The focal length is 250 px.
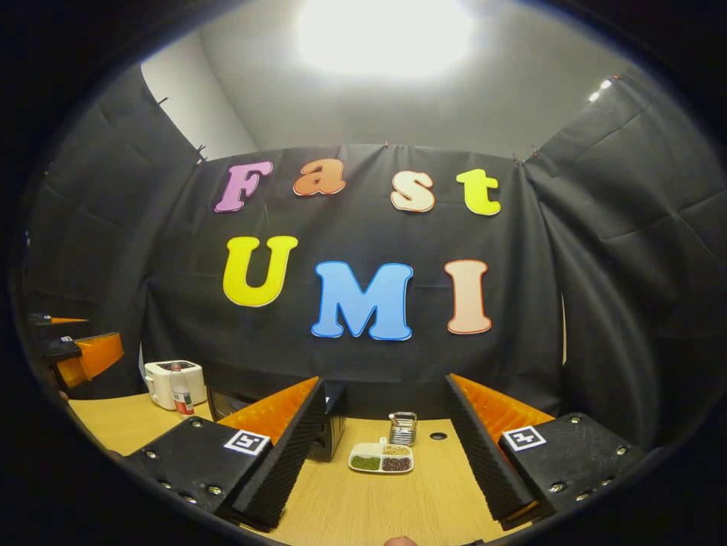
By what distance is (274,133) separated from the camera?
2.257m

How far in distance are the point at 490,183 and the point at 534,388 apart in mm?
969

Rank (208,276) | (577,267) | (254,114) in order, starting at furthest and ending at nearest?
(254,114) > (208,276) > (577,267)

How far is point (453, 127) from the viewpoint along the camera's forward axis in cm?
184.7

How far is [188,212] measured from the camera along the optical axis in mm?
1029

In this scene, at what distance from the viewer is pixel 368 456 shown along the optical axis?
44.5 centimetres

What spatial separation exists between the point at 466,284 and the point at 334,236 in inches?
20.36

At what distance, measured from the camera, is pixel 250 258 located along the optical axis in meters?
0.915

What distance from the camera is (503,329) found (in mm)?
734

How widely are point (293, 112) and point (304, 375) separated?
103.77 inches

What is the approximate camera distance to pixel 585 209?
57.8 cm

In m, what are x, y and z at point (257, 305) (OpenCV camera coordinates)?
(-0.403, 0.139, 0.857)

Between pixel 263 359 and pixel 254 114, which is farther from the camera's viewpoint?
pixel 254 114

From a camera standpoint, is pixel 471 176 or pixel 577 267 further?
pixel 471 176

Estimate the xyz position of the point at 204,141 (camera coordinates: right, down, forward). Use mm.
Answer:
(-1534, -1404, 1610)

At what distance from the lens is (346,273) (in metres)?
0.848

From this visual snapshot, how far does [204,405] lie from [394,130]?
2.752 metres

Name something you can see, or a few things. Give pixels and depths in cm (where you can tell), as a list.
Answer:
- metal holder (404, 427): 53.7 cm
- black box (331, 426): 43.5 cm
- small bottle (181, 394)
